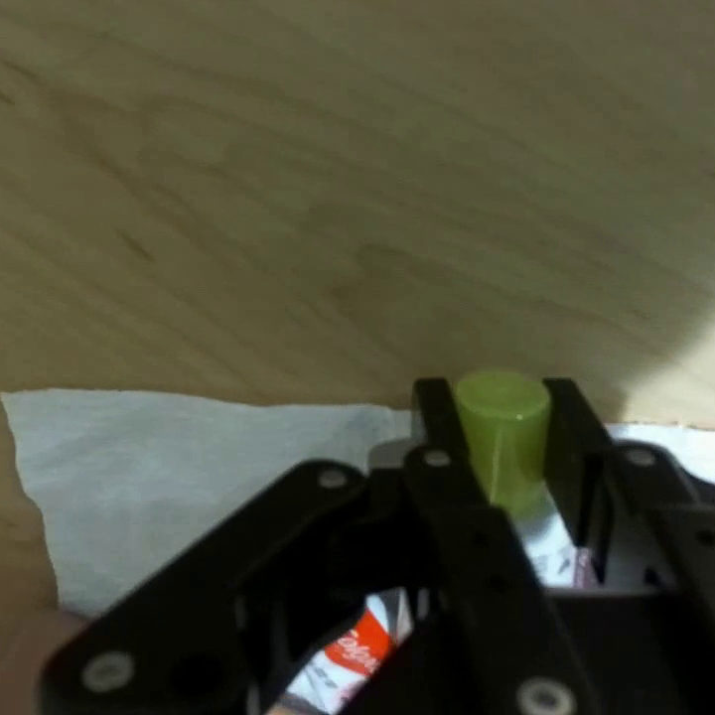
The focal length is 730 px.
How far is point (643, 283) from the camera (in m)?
0.165
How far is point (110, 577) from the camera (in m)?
0.217
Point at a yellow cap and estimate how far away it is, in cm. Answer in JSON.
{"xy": [503, 398], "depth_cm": 15.5}
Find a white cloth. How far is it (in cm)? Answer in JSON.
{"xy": [141, 463], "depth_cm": 19.7}
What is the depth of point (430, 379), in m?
0.166
